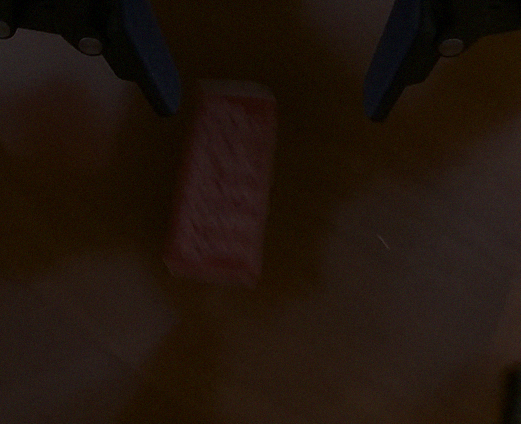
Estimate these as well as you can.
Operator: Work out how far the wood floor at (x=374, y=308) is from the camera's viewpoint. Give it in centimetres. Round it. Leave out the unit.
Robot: 13
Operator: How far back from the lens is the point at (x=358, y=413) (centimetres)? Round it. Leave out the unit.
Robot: 12
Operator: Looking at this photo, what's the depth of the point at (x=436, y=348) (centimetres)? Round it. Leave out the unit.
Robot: 13
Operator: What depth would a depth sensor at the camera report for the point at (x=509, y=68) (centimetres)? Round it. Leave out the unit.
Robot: 14
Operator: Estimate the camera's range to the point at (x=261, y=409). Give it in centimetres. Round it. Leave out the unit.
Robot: 13
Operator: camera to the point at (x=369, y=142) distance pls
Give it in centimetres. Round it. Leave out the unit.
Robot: 14
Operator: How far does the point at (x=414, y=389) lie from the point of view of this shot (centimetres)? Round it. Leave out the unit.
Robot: 12
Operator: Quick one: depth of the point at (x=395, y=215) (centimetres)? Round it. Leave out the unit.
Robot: 14
